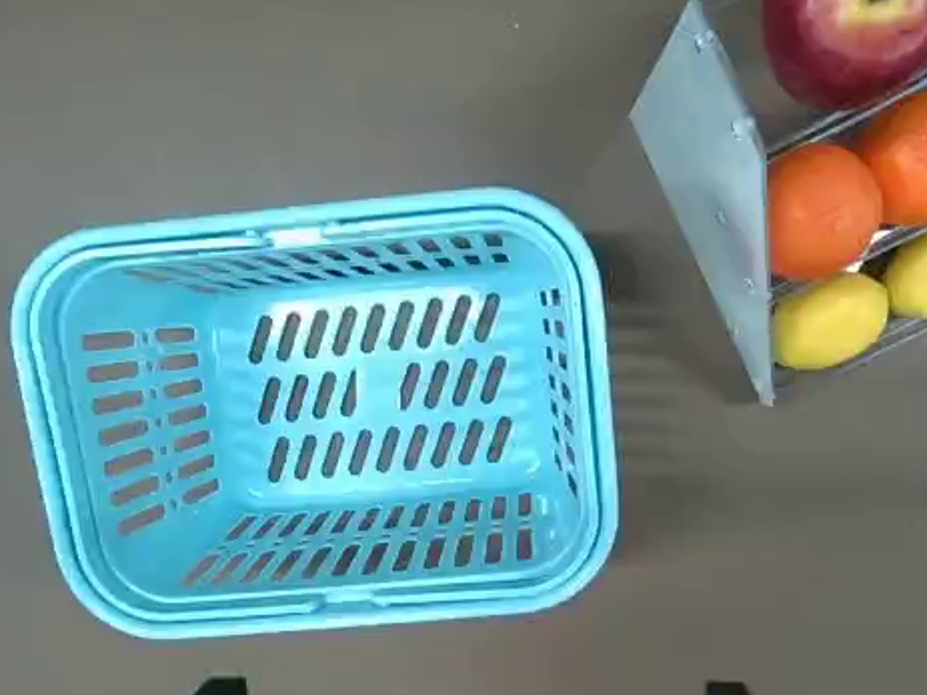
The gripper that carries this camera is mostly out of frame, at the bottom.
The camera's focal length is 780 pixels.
From where the picture was taken, the apple at (853, 19) is about 31.5 cm away.
The in-plane displacement between the gripper axis and the apple at (853, 19) amounts to 14.1 cm right and 20.2 cm up.
